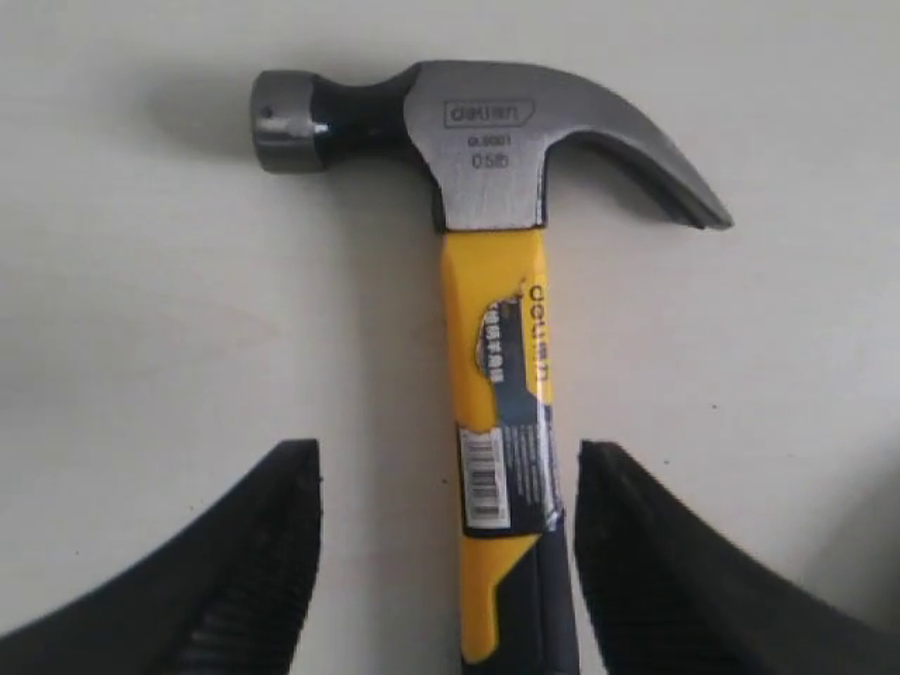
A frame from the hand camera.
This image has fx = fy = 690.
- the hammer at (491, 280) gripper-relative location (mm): 8 right, then 22 up, then 48 forward
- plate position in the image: Not in the image.
